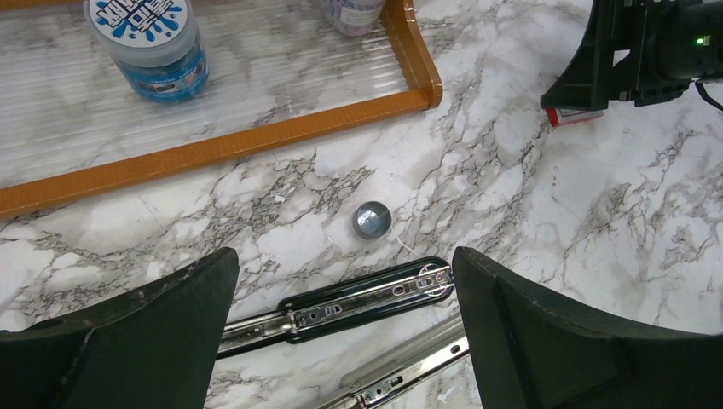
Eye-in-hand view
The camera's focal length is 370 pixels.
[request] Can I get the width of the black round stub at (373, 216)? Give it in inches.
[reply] about 1.4 inches
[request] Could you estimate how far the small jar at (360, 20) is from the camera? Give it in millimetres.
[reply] about 336 millimetres
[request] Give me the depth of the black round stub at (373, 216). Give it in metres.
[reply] about 0.327 metres
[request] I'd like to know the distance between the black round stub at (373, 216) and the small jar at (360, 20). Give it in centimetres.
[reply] about 18.0 centimetres
